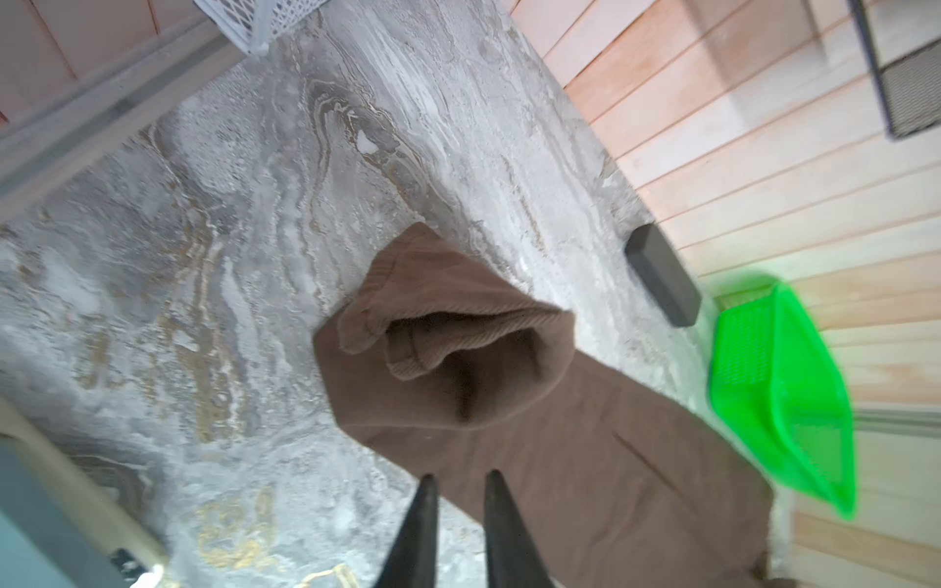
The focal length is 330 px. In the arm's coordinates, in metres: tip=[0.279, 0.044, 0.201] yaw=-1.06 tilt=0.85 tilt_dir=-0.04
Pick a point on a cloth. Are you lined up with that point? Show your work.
Cloth: at (593, 460)
Where the gripper would land if lowered straight down: (328, 428)
Offset right in the picture ≈ 0.294 m
Offset up in the picture ≈ -0.051 m
Picture right, in the arm's axes = (cos(yaw), sin(yaw)) = (cos(-1.06), sin(-1.06)) = (0.489, -0.872)
Picture up, in the arm's axes = (-sin(yaw), cos(yaw)) = (0.872, 0.489)
Move = offset right * picture right + offset up * picture up = 0.294 * (0.489, -0.872) + (-0.051) * (0.872, 0.489) = (0.099, -0.281) m
New position = tip + move = (0.279, 0.044) + (0.099, -0.281) = (0.378, -0.237) m
Distance to move = sqrt(0.099^2 + (-0.281)^2) = 0.298 m
Lined up (within 0.02 m)? 0.298 >= 0.02, so no
